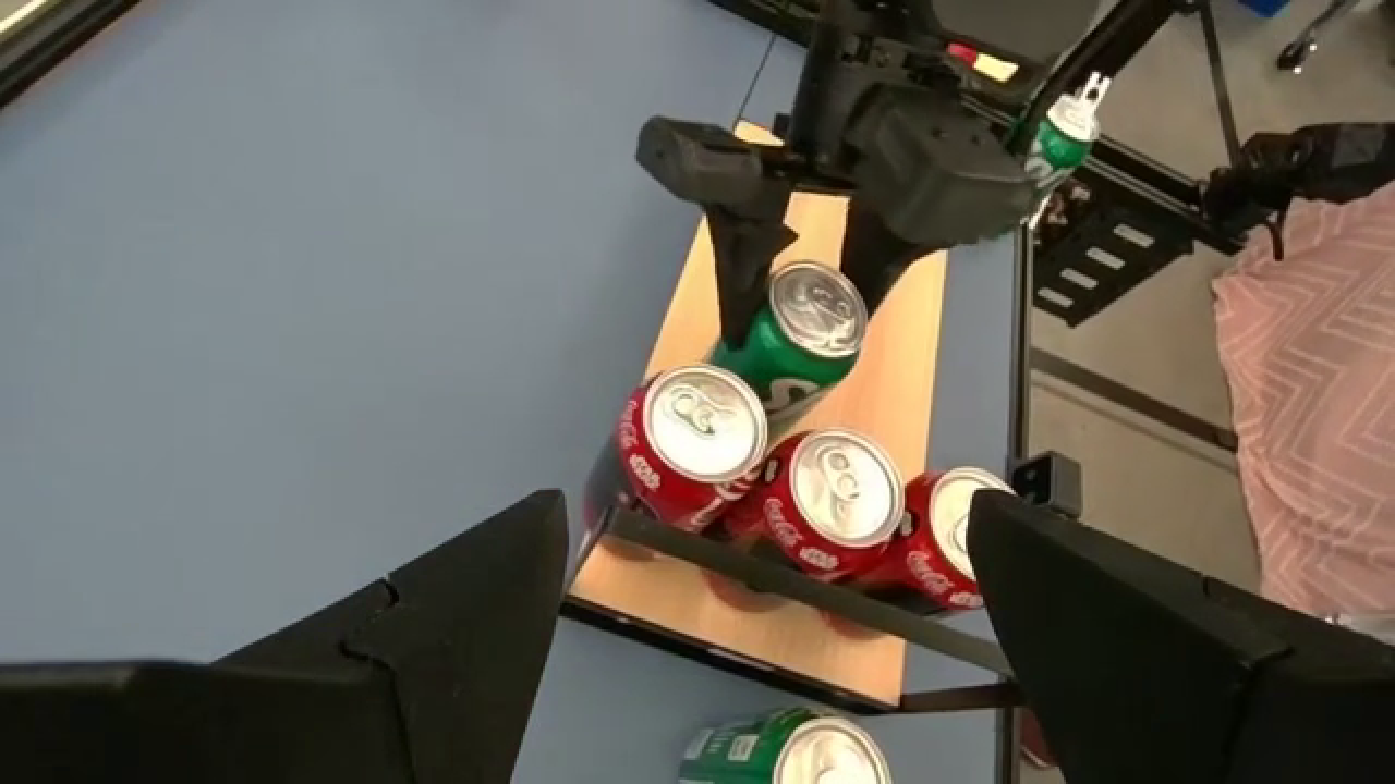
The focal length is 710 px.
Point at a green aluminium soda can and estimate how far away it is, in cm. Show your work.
Position in the image: (796, 358)
Edge pixels: (765, 307), (835, 382)
Span in pixels = √((835 - 765)² + (382 - 307)²) = 103 px
Actual span ≈ 4.8 cm
Depth = focal length × actual span / span in pixels = 710 × 4.8 / 103 = 33.1 cm
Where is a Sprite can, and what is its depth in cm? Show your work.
Position in the image: (1069, 131)
Edge pixels: (1036, 129), (1083, 160)
Span in pixels = √((1083 - 1036)² + (160 - 129)²) = 56 px
Actual span ≈ 4.9 cm
Depth = focal length × actual span / span in pixels = 710 × 4.9 / 56 = 62.1 cm
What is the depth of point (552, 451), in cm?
43.6
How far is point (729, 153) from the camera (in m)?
0.274
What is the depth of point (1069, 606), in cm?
8.1
